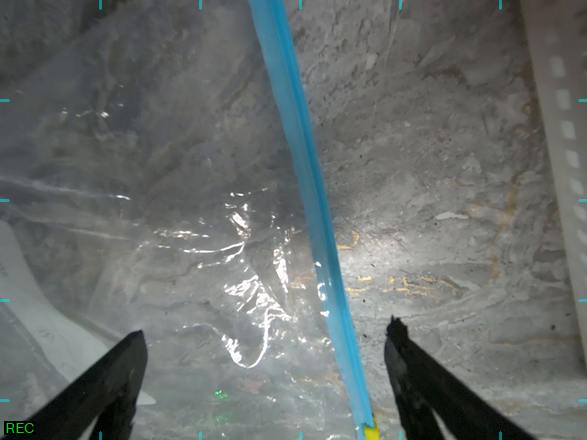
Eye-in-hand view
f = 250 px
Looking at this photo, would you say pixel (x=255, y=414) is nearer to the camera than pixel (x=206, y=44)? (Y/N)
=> N
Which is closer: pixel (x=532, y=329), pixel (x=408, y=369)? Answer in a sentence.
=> Of pixel (x=532, y=329) and pixel (x=408, y=369), nearest the camera position is pixel (x=408, y=369).
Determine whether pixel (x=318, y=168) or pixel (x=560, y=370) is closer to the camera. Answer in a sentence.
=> From the camera's viewpoint, the closer of pixel (x=318, y=168) and pixel (x=560, y=370) is pixel (x=318, y=168).
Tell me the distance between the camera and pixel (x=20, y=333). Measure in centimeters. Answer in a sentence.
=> The camera depth at pixel (x=20, y=333) is 16.0 cm.
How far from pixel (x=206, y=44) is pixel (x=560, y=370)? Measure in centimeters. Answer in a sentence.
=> The direct distance between pixel (x=560, y=370) and pixel (x=206, y=44) works out to 24.8 cm.
